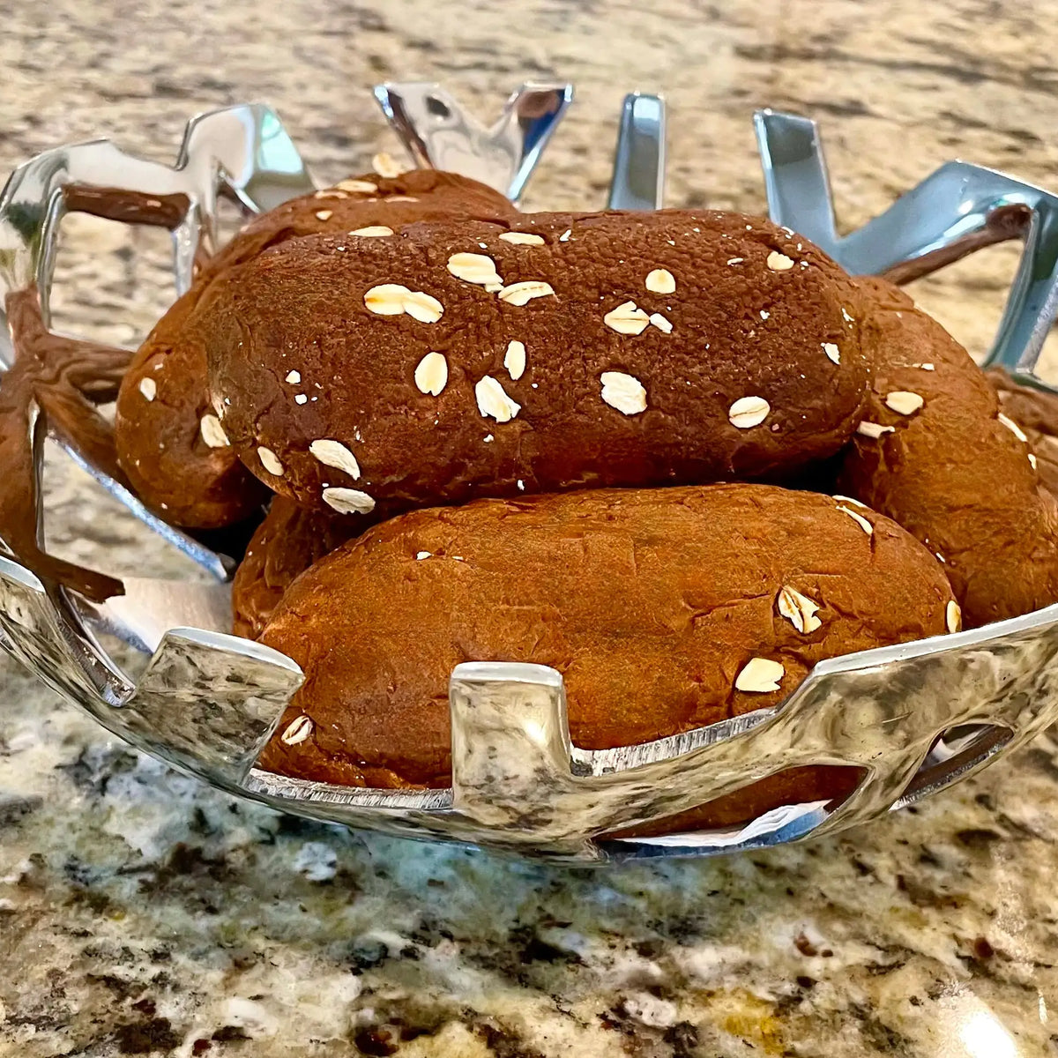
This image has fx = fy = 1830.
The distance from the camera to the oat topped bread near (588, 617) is 0.409 metres.
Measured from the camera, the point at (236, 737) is 0.393 metres away.
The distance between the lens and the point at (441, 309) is 0.436 metres.
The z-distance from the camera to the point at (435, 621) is 0.410 metres.
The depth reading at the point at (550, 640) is 0.408 metres.
